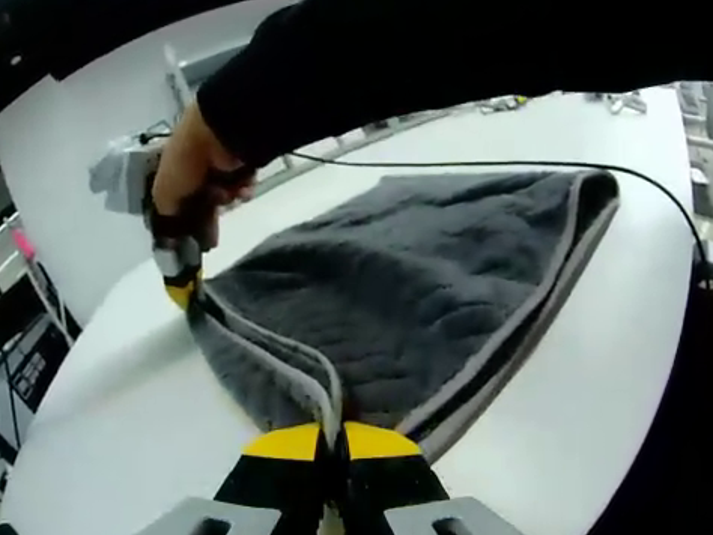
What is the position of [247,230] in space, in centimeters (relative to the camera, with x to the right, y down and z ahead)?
(-21.3, -7.4, 60.0)

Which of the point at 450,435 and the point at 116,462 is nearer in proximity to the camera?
the point at 450,435

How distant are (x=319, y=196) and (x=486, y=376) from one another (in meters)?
0.550

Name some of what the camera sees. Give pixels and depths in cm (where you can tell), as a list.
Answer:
- thin black cable (503, 164)
- dark grey towel (418, 290)
- white table (140, 421): 16.8 cm

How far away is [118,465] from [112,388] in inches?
5.00

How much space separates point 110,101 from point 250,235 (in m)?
2.672

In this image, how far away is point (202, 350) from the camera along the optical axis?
22.1 centimetres

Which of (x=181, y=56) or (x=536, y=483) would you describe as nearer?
(x=536, y=483)

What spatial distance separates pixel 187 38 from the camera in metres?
2.082

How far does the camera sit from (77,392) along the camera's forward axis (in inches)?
9.39

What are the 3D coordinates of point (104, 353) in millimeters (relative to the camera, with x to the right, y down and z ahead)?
(-332, 112, 314)

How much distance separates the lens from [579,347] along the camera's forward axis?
11.4 cm

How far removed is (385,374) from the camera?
143 millimetres

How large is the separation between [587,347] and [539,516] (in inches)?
3.07

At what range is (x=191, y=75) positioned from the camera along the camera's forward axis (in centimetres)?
193.4

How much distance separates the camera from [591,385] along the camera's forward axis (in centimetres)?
9.6

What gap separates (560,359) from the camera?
11.4 centimetres

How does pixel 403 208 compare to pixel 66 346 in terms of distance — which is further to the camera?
pixel 66 346
